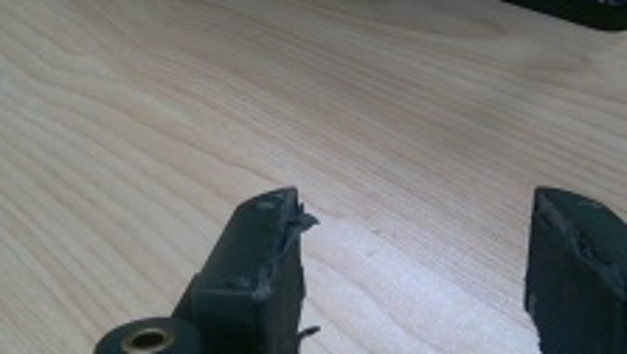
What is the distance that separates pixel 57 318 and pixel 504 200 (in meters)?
0.152

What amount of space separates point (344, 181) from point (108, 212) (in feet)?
0.292

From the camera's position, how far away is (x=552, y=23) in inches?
8.73

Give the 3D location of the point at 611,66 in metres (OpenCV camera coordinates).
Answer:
(0.103, -0.038, 0.204)

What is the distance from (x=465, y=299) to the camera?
0.568 feet

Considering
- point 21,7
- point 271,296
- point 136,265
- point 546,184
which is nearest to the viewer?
point 271,296

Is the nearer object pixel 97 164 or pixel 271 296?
pixel 271 296

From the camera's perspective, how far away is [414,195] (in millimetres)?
197

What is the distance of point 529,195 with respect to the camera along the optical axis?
0.186 metres

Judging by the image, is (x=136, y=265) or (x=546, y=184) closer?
(x=546, y=184)

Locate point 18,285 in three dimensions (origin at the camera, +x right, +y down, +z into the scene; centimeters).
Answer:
(-10.3, 3.8, 22.3)

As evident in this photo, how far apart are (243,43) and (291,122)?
52 mm

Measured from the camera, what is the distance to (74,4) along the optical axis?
0.313 meters

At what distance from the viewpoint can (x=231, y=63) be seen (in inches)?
10.14

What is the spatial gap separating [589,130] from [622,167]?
0.017 m

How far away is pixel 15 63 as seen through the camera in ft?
0.978

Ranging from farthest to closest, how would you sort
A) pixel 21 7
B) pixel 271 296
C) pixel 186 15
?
pixel 21 7 > pixel 186 15 > pixel 271 296

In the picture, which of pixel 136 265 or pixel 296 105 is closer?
pixel 136 265

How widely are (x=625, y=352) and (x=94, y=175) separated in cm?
21.3

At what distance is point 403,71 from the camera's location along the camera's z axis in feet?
0.751

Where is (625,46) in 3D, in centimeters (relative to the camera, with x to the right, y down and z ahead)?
(10.9, -4.6, 20.7)

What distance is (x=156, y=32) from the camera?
0.282 m

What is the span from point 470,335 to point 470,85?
9.3 cm
